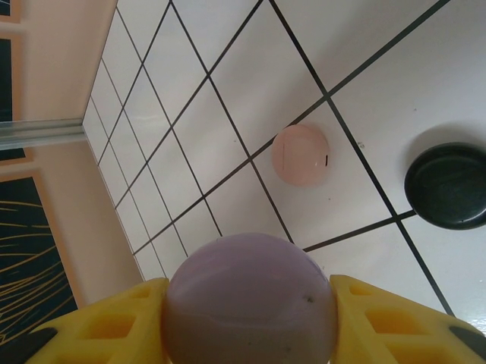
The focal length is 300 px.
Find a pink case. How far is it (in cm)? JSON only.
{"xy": [301, 155], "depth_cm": 22.6}
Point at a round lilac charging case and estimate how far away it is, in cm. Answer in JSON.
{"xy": [250, 303], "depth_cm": 7.1}
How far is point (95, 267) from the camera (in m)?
0.600
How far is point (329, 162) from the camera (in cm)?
23.3
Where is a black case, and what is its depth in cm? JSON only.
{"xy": [446, 185], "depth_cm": 16.2}
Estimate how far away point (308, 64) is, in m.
0.227
